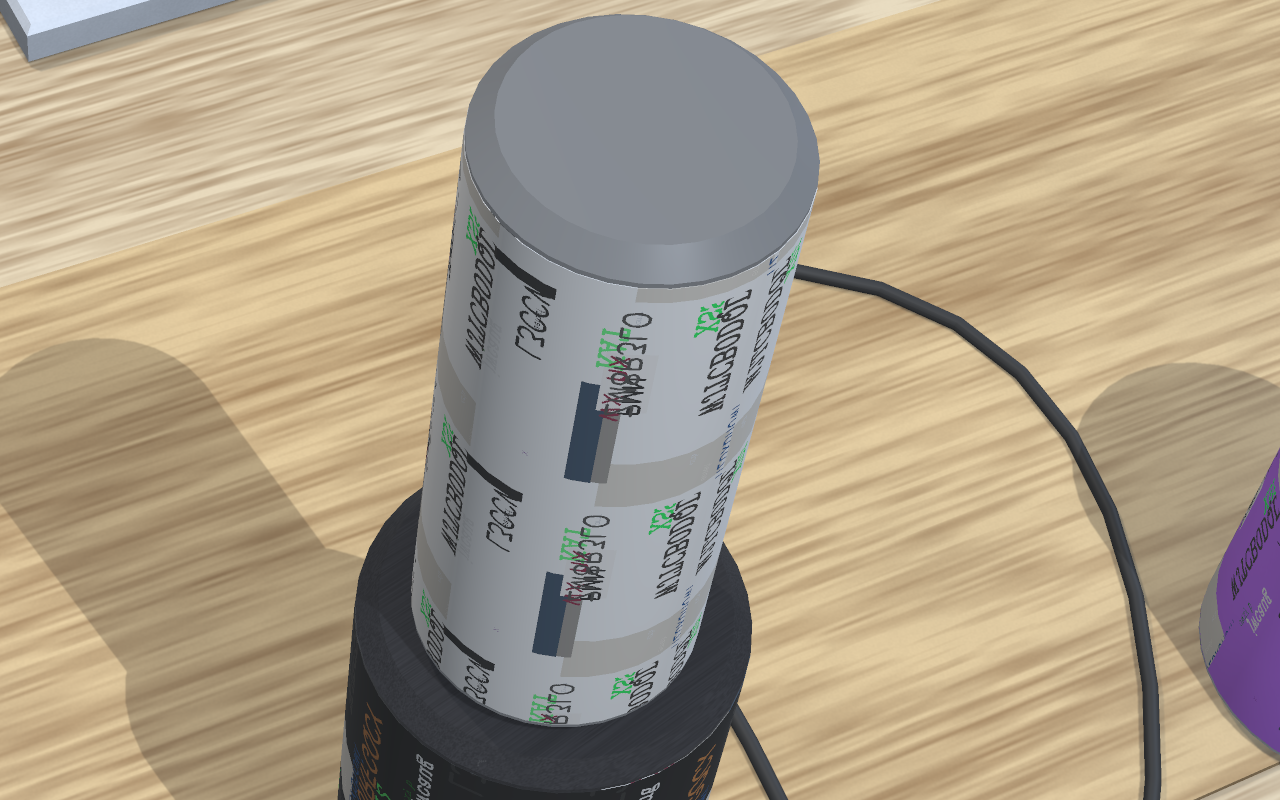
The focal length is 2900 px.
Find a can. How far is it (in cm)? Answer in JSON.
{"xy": [602, 358], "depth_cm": 42.7}
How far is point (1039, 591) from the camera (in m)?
0.726
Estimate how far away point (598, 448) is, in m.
0.445
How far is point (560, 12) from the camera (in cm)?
82.7
